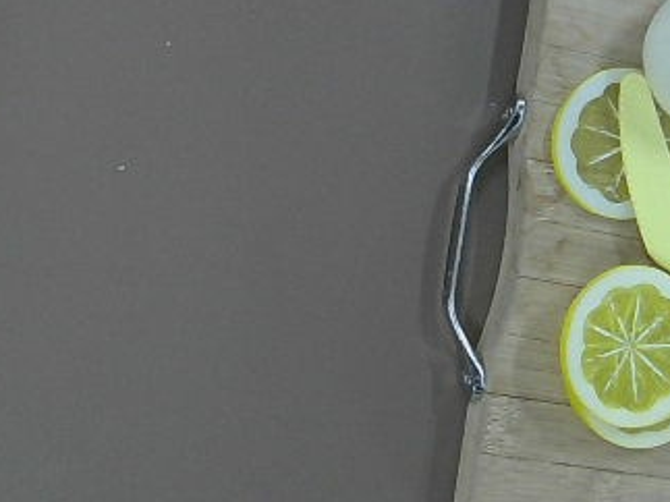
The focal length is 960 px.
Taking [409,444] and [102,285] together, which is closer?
[102,285]

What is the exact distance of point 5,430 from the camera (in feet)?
1.101

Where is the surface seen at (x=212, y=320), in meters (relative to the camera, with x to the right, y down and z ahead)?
(-0.045, 0.025, 0.354)

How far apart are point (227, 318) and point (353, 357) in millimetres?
51

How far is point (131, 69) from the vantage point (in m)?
0.341

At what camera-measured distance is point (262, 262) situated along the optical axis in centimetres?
35.8

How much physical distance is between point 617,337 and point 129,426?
0.180 m

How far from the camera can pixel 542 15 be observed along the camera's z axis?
372 mm

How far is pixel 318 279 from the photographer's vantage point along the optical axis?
36.4 cm

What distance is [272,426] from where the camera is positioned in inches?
14.25

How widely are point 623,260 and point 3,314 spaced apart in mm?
233

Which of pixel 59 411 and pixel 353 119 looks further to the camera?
pixel 353 119

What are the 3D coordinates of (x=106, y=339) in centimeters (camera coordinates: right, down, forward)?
(-8.1, 3.1, 34.4)

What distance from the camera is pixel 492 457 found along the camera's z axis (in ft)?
1.222

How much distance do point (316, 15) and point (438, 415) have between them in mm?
160

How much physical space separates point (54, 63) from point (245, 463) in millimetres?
161

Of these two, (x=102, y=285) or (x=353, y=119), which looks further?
(x=353, y=119)

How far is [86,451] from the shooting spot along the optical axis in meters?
0.344

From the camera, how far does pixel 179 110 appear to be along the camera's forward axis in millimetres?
347

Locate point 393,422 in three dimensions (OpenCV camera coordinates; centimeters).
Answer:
(2.2, 6.4, 37.5)

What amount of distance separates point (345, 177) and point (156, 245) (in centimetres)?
7.5
